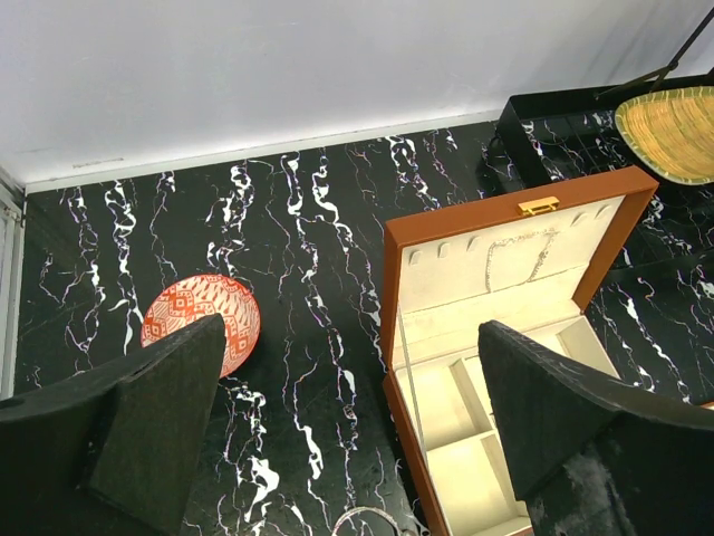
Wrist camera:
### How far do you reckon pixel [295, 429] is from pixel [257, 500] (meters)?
approximately 0.075 meters

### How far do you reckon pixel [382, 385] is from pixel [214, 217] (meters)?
approximately 0.303 meters

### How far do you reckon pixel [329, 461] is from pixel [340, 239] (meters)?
approximately 0.266 meters

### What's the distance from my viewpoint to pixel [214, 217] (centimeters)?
approximately 56.7 centimeters

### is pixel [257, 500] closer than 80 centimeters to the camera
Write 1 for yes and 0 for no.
1

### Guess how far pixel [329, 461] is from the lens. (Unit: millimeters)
approximately 442 millimeters

